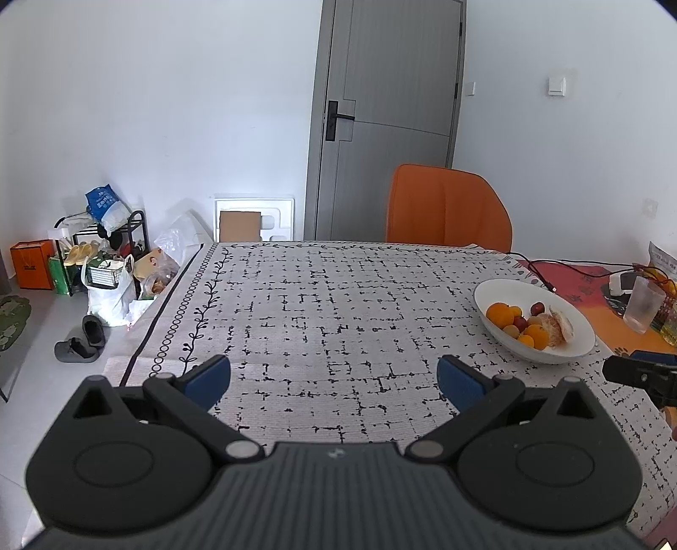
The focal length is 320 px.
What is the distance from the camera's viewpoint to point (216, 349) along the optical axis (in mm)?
324

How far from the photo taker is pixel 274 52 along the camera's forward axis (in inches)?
53.26

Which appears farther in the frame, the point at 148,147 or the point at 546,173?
the point at 148,147

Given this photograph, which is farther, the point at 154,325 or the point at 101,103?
the point at 101,103

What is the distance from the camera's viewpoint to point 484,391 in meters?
0.089

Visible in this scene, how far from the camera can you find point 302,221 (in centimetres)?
183.2

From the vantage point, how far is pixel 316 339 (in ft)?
1.183

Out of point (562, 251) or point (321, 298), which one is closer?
point (321, 298)

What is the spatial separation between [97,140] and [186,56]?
741 millimetres

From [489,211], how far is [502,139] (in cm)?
65.5

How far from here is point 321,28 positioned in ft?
4.307

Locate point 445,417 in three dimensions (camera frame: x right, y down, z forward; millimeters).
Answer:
(104, 129, 269)

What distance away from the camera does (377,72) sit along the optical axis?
1477 mm

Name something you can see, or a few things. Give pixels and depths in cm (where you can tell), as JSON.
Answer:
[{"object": "plastic cup", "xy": [643, 305]}, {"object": "rack", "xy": [143, 220], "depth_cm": 163.0}]

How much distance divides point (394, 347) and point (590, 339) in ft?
0.961

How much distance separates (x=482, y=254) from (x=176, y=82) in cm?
174.5

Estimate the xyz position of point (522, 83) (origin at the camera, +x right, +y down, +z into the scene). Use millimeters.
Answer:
(859, -919, 1046)

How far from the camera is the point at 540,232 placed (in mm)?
1097
